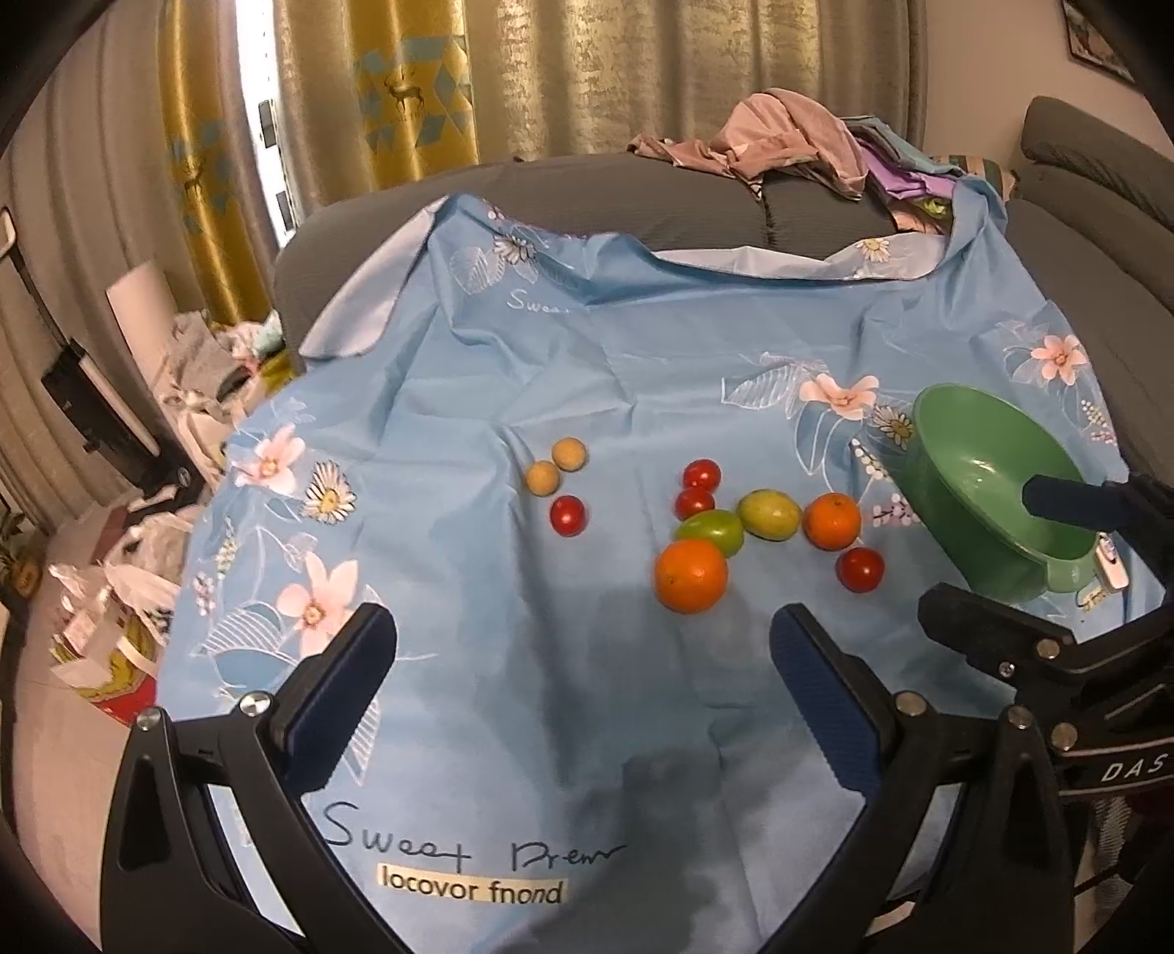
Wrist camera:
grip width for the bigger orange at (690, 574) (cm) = 4.4
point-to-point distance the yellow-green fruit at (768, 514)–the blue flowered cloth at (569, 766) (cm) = 20.3
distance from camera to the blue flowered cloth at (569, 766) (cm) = 20.2
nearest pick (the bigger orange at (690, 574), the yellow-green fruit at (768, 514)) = bigger orange
